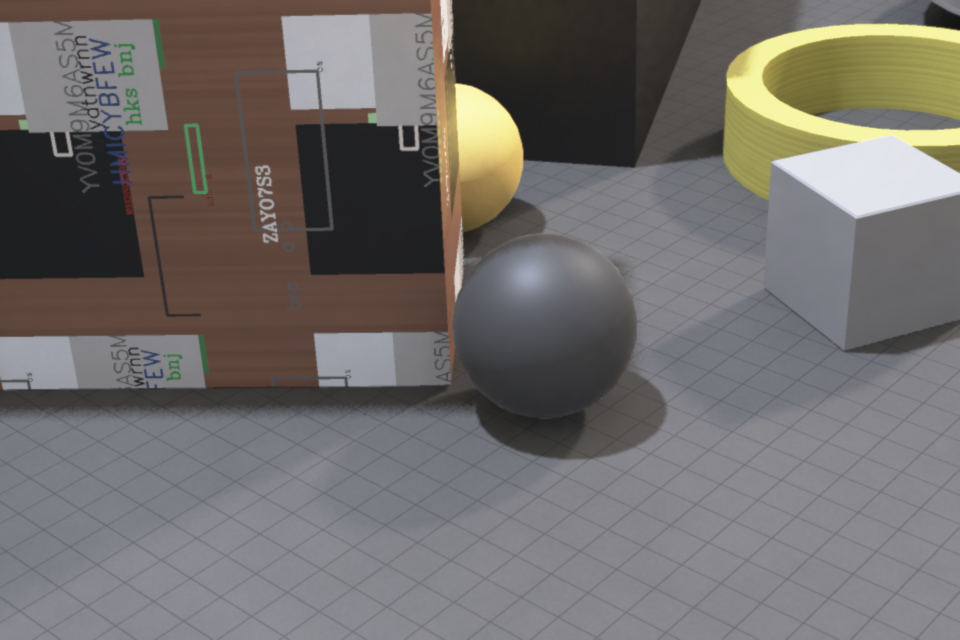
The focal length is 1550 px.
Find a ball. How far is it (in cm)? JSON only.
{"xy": [544, 325], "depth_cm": 31.5}
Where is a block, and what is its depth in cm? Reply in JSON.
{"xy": [865, 240], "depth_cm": 34.6}
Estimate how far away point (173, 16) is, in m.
0.311
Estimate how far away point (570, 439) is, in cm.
33.2
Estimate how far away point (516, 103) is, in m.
0.453
